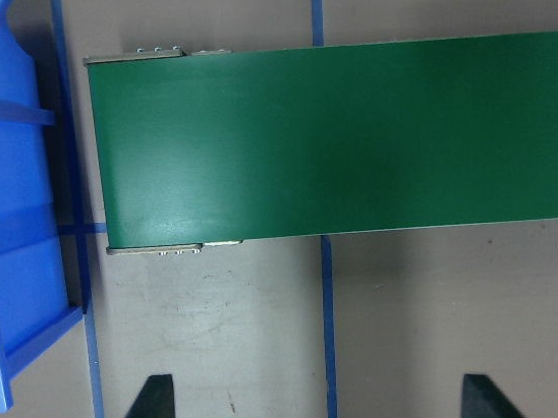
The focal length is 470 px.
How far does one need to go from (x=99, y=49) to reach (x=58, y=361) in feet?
1.022

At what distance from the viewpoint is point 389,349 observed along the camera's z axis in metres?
0.474

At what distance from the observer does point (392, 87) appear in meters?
0.378

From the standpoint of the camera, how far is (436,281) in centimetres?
46.5

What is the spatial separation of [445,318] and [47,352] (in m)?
0.403

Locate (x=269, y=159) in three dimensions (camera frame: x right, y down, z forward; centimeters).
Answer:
(-0.8, -4.1, 38.6)

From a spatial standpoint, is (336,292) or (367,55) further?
(336,292)

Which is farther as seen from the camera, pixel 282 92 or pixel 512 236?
pixel 512 236

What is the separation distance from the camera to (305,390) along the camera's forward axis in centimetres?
48.0

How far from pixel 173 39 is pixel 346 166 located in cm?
20.5

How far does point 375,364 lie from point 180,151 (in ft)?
0.938

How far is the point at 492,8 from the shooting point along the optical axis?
43.4cm

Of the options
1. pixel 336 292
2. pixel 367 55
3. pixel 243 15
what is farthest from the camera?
pixel 336 292

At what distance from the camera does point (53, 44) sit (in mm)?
445

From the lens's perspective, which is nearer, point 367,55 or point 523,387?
point 367,55

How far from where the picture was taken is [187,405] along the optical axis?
0.484m

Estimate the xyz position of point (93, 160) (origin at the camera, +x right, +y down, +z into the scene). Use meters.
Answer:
(-0.178, -0.047, 0.456)

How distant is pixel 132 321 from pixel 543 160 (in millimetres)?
404

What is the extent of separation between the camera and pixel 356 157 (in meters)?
0.384

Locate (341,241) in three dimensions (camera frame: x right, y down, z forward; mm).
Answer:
(61, 32, 462)

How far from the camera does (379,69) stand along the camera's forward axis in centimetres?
37.6

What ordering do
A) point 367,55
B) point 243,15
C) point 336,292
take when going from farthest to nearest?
1. point 336,292
2. point 243,15
3. point 367,55

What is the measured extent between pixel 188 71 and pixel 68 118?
150mm
